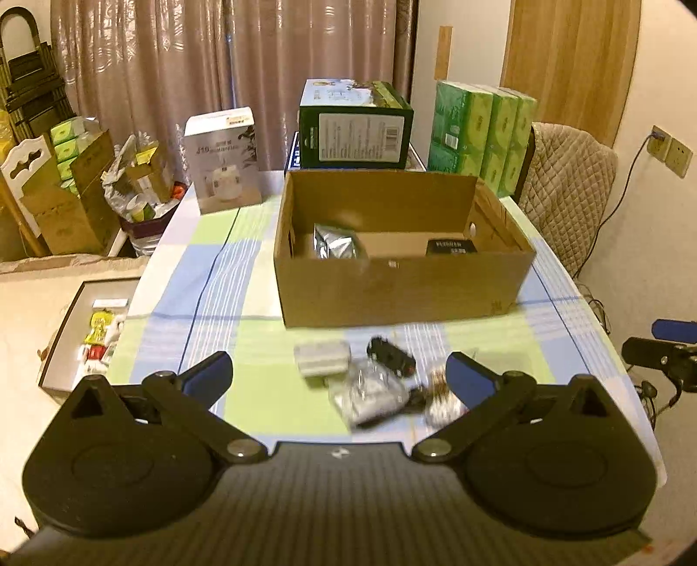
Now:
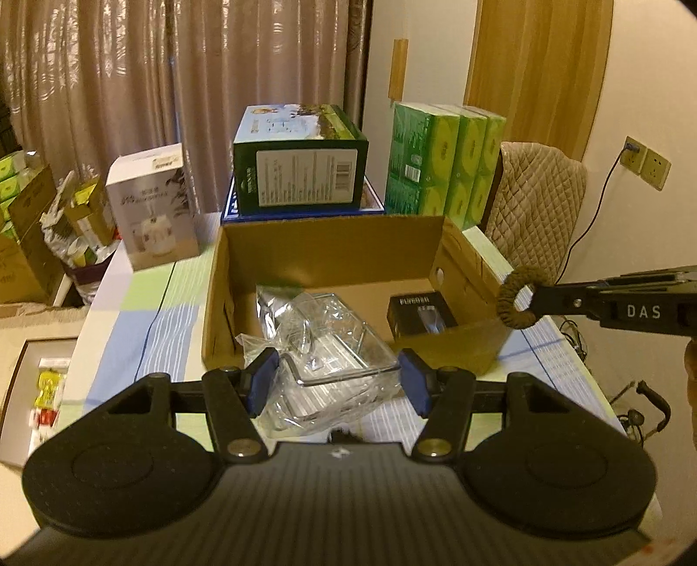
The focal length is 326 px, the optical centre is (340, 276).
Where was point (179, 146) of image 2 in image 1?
[247, 109]
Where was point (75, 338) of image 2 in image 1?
[134, 277]
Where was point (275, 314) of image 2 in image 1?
[329, 246]
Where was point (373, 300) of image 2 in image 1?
[414, 244]
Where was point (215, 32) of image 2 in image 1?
[269, 13]
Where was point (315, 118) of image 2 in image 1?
[368, 91]
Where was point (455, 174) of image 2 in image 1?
[489, 145]
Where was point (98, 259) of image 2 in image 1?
[156, 215]
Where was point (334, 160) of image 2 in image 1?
[384, 125]
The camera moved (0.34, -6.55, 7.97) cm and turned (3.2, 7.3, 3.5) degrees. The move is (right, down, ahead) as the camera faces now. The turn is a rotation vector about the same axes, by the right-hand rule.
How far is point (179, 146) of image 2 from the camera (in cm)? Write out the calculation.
In image 1: (247, 109)
Lens distortion: too large to triangulate
Estimated depth ≈ 48.7 cm
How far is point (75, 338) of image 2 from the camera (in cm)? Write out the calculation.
In image 1: (134, 277)
Lens distortion: too large to triangulate
Estimated depth ≈ 56.1 cm
